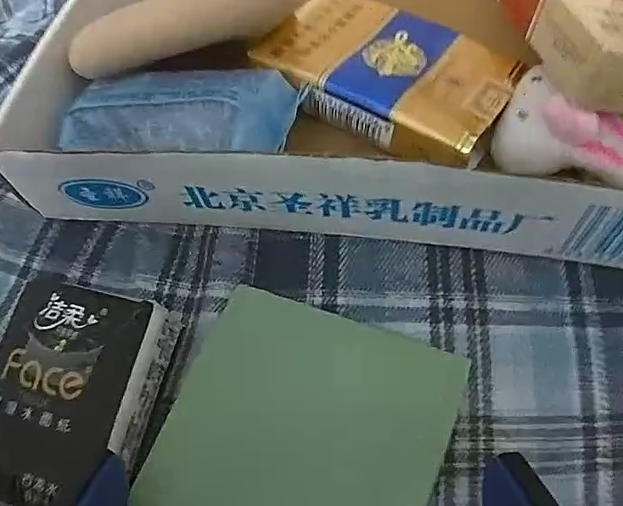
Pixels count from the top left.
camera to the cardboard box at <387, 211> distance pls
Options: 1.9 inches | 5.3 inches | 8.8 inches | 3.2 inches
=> 5.3 inches
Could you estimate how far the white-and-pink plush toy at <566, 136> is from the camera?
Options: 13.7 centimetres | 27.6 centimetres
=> 13.7 centimetres
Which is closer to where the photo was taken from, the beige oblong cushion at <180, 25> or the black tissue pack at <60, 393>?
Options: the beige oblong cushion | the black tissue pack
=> the black tissue pack
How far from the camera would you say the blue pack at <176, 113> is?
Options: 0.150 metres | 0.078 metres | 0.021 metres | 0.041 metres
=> 0.150 metres
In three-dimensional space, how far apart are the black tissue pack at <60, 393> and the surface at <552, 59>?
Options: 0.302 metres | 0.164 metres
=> 0.164 metres
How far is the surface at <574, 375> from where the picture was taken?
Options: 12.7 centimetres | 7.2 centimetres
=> 12.7 centimetres
